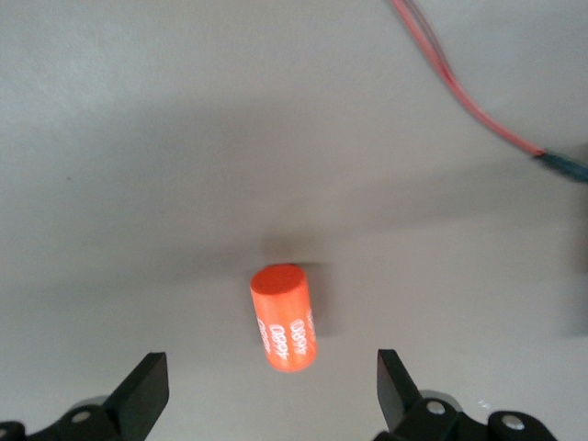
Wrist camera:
Give me the range from the camera to point (403, 16). [millimetres]
Answer:
223
How far is the orange cylinder at (282, 317) from me, looking through this camera in millimetres?
Answer:
280
Which is at a greater distance from the camera, point (415, 378) or point (57, 54)?
Answer:
point (415, 378)
How far is point (66, 120) from me, looking through this camera in millimetres?
Answer:
261
Between the orange cylinder at (282, 317) and point (66, 120), what's the distance in millimetres?
Answer:
219
Depth reading at point (468, 119) in millimetres?
Answer:
249
From the camera's point of view, is point (565, 74) or point (43, 366) farther away?
Answer:
point (43, 366)
